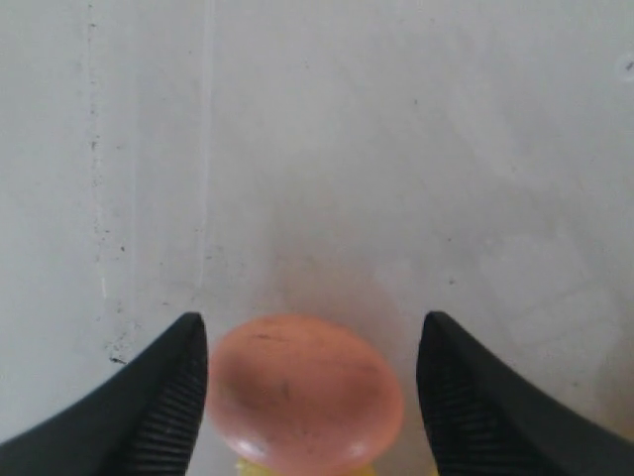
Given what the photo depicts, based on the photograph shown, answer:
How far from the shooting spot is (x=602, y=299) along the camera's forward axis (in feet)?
0.463

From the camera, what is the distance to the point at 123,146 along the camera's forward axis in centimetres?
15.5

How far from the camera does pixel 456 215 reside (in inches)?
5.60

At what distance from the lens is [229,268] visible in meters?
0.159

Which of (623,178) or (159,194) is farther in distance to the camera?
(159,194)

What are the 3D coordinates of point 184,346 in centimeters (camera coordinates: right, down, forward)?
(-2.6, 2.5, 9.7)

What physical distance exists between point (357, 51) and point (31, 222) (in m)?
0.123

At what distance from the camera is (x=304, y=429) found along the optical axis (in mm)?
122

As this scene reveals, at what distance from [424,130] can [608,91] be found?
0.047 metres

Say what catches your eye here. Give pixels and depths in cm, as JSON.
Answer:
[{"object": "egg", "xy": [302, 392], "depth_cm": 12.3}]

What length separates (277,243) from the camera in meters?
0.154

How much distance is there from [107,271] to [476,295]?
12.1 centimetres

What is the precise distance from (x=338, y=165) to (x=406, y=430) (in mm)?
90

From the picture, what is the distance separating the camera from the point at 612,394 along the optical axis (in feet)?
0.484

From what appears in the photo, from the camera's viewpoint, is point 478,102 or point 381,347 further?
point 381,347

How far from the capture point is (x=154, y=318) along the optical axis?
0.554 ft

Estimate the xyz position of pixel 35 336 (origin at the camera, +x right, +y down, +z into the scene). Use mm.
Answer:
(-104, 44, 183)
